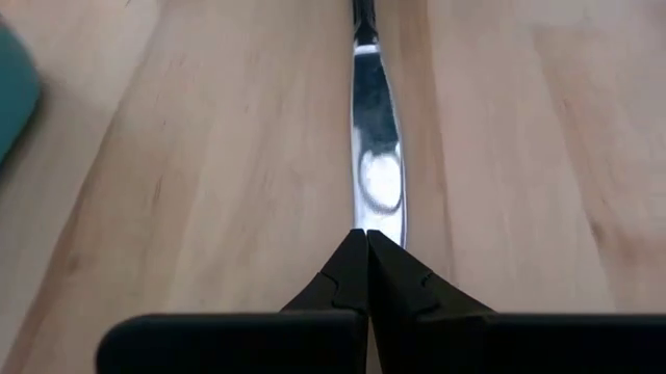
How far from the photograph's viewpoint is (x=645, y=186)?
9.2 cm

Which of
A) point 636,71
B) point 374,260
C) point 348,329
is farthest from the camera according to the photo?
point 636,71

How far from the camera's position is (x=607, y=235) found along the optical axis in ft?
0.286

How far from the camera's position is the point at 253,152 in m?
0.106

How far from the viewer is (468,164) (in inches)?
3.95

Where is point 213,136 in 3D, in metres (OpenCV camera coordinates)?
(-0.039, -0.017, 0.107)

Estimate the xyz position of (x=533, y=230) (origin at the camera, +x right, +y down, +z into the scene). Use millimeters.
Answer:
(53, 11, 89)

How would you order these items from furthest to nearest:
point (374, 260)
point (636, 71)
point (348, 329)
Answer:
1. point (636, 71)
2. point (374, 260)
3. point (348, 329)

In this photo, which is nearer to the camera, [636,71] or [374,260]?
[374,260]

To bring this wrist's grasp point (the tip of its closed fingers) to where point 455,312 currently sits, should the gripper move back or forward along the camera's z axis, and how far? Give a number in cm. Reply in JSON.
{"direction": "back", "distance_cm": 5.2}

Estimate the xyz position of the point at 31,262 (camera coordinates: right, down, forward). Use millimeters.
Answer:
(-95, 22, 104)

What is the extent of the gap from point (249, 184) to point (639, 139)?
11.5 cm

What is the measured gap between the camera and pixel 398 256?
3.27 inches

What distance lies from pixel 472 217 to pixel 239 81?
88 millimetres

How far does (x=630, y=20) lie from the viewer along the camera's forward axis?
11.5 cm

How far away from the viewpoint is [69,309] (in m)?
0.098

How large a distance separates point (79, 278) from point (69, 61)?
3.64 inches

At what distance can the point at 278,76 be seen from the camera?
118 millimetres

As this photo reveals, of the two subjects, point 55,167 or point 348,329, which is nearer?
point 348,329

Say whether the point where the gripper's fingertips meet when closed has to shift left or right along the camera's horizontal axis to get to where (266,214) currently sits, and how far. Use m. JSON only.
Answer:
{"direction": "left", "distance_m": 0.030}

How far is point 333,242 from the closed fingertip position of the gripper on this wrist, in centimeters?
1.9

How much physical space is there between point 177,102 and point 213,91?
0.013 metres

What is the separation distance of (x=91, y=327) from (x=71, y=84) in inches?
3.75

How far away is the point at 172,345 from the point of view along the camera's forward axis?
0.115 ft

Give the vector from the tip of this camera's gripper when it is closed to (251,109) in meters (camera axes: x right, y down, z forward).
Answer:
(-0.038, -0.046, 0.003)

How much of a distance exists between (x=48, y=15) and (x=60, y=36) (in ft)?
0.057
